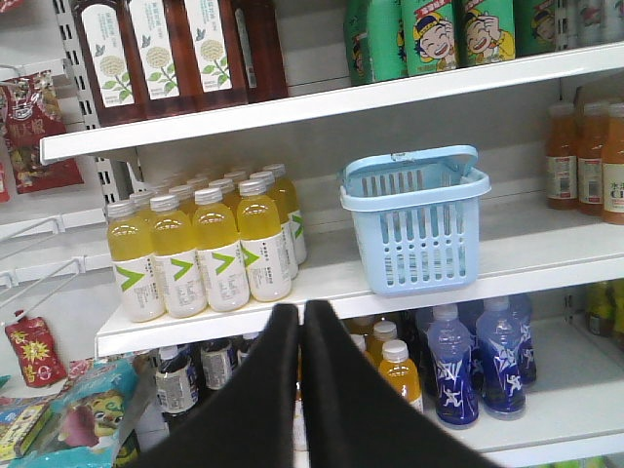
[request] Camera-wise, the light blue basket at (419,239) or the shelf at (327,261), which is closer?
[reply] Pretty sure it's the light blue basket.
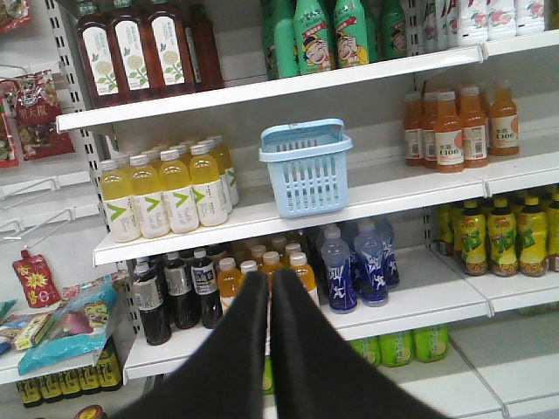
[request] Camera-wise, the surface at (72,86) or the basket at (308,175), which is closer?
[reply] Pretty sure it's the basket at (308,175).
